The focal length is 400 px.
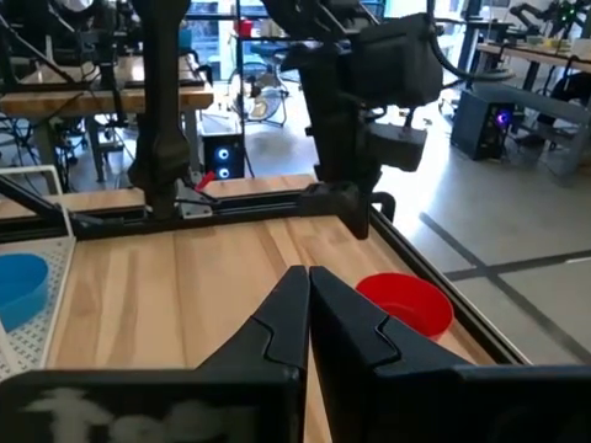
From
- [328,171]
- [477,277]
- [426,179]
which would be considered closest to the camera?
[328,171]

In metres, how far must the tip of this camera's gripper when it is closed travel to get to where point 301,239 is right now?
0.581

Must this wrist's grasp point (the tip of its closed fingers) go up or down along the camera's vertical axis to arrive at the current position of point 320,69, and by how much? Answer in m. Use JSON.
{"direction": "up", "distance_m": 0.162}

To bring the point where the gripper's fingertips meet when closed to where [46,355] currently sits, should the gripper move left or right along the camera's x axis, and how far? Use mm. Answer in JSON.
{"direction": "left", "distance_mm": 290}

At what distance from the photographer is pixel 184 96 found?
161.4 centimetres

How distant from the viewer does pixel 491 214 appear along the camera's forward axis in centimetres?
268.7

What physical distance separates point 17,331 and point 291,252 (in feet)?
1.271

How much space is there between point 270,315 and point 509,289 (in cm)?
221.5

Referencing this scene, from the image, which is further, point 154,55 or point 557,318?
point 557,318

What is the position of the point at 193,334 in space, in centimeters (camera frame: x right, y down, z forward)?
(-12.6, 13.9, 49.1)

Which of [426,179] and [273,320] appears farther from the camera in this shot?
[426,179]

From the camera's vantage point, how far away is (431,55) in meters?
0.356

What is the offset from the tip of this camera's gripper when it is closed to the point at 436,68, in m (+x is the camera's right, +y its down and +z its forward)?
(0.122, -0.158, 0.259)

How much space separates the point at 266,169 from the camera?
124.04 inches

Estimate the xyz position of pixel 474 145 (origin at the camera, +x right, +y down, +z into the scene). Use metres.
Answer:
(1.542, -0.654, 3.513)

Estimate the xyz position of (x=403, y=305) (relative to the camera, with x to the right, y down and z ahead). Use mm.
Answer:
(142, 112, 539)

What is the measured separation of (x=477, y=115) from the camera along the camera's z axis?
3483mm

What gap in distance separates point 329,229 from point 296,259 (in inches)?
4.37

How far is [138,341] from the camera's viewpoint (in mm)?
474

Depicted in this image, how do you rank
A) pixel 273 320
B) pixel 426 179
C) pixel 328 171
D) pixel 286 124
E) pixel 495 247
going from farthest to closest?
pixel 286 124 → pixel 426 179 → pixel 495 247 → pixel 328 171 → pixel 273 320

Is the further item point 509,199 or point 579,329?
point 509,199

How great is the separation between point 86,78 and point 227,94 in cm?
229.6

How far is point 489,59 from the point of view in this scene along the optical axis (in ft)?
11.998

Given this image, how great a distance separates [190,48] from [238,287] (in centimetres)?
189.4

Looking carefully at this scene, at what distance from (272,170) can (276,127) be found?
114.1 cm

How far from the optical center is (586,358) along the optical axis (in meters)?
1.638

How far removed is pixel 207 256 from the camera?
2.075ft
